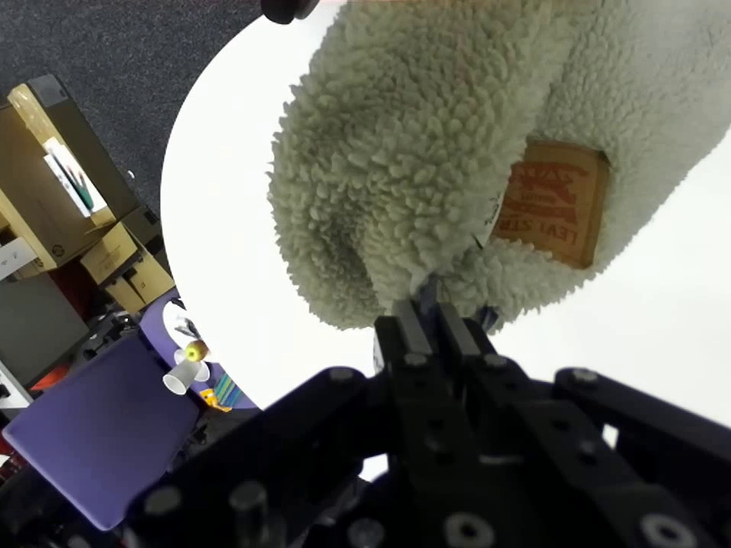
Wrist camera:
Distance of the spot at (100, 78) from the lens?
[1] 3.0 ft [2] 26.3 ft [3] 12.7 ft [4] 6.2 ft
[4] 6.2 ft
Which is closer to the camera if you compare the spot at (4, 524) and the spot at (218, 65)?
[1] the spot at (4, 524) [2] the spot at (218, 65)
[2] the spot at (218, 65)
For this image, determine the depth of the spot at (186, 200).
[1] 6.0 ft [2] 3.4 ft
[2] 3.4 ft
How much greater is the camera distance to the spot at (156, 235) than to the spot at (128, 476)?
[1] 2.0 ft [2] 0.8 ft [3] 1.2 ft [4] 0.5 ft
[1] 2.0 ft
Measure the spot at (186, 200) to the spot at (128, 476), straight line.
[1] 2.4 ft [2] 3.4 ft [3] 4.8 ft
[2] 3.4 ft
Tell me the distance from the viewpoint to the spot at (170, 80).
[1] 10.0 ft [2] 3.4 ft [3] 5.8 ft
[3] 5.8 ft
